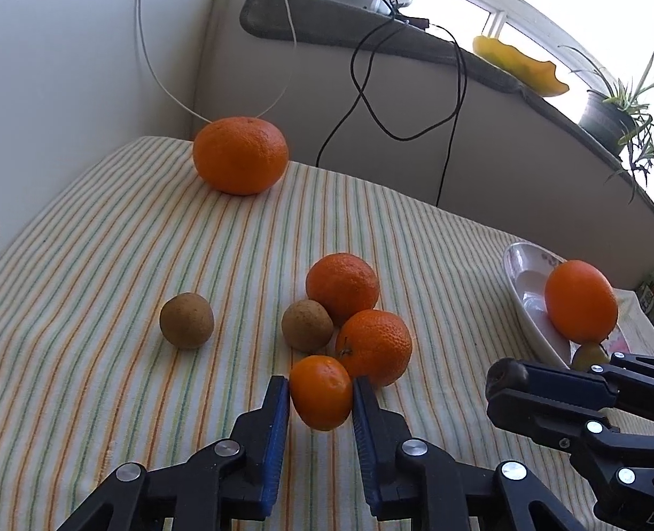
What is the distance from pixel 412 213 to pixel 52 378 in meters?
0.30

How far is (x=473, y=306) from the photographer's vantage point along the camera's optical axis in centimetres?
22.2

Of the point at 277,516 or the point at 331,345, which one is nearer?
the point at 277,516

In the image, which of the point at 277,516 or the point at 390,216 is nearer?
the point at 277,516

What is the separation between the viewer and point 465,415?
0.488 ft

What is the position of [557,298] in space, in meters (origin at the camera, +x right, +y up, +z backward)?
(0.185, -0.021, -0.215)

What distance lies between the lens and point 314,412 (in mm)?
109

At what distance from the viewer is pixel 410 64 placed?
0.39 metres

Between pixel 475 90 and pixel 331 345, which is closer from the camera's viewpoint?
pixel 331 345

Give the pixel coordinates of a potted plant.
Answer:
(615, 107)

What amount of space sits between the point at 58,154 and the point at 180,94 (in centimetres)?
24.4

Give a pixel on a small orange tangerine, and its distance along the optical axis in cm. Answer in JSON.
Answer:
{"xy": [321, 399], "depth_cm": 11.0}

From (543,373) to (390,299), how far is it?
0.346 feet

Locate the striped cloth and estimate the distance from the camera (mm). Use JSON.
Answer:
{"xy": [60, 277], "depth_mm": 138}

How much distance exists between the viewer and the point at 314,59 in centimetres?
39.1

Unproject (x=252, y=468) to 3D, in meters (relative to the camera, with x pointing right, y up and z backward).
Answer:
(-0.019, -0.050, -0.069)

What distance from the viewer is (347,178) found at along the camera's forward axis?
12.18 inches

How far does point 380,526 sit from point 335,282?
0.369 ft

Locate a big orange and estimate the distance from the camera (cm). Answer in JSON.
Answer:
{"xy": [240, 154], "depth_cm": 21.3}

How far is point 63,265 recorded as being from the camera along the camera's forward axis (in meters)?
0.14

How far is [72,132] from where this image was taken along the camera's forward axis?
0.18 metres

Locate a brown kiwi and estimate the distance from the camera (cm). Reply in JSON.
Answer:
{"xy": [306, 325], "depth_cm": 14.5}
